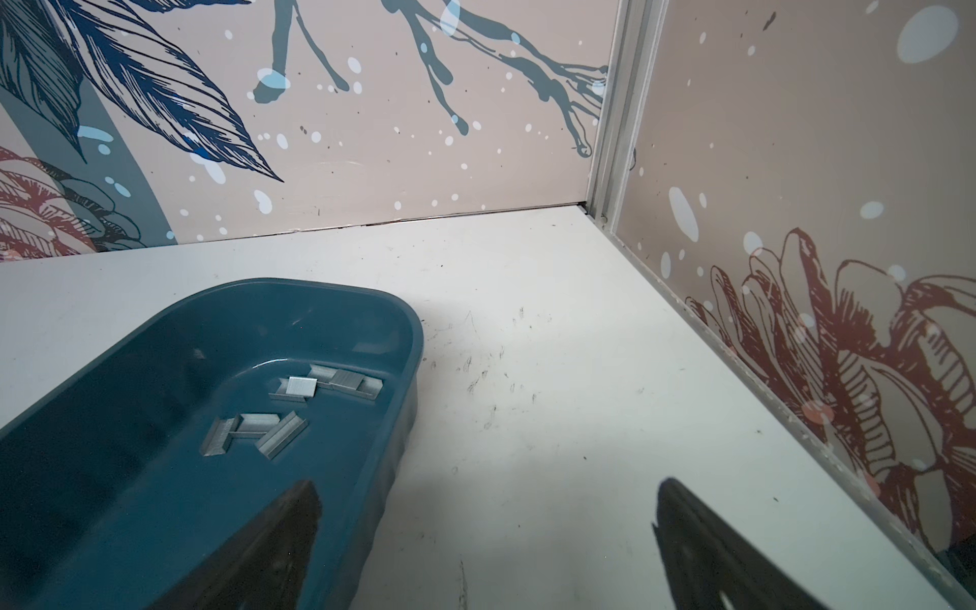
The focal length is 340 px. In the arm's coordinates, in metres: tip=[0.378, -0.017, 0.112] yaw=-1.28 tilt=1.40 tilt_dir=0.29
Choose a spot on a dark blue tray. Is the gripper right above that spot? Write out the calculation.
Dark blue tray: at (132, 474)
Spot straight below the gripper: (483, 609)
Gap right in the image: about -0.191 m
Gap up in the image: about 0.054 m
Image right, in the arm's axes = (cos(yaw), sin(yaw)) = (cos(-1.28), sin(-1.28)) = (0.287, -0.958)
Image up, in the arm's axes = (-sin(yaw), cos(yaw)) = (0.958, 0.287)
Move = gap right * image right + gap up * image up = -0.191 * (0.287, -0.958) + 0.054 * (0.958, 0.287) = (-0.003, 0.198) m
New position = tip + move = (0.378, -0.017) + (-0.003, 0.198) = (0.375, 0.181) m
Length of the move = sqrt((-0.003)^2 + 0.198^2) = 0.198 m
Lined up (within 0.02 m)? 0.198 >= 0.02, so no
